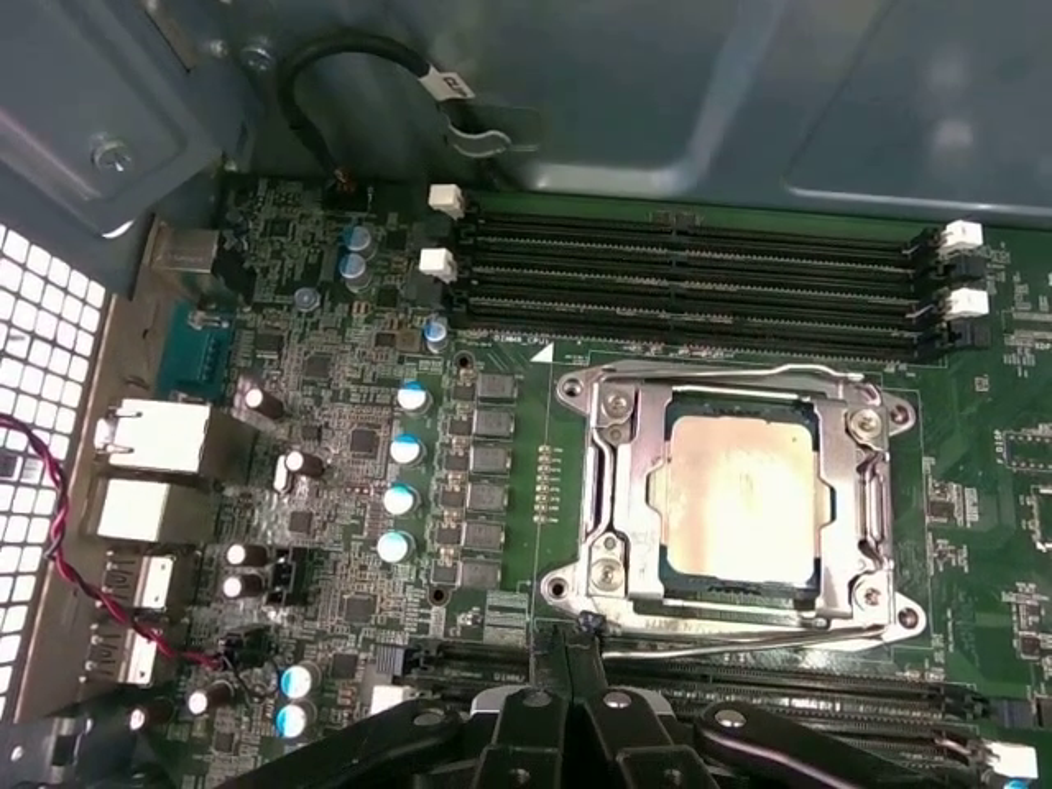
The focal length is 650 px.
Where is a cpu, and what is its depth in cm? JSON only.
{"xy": [743, 495], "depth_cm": 17.5}
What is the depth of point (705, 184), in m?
0.198
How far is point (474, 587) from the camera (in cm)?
17.4
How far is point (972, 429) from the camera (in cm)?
18.7
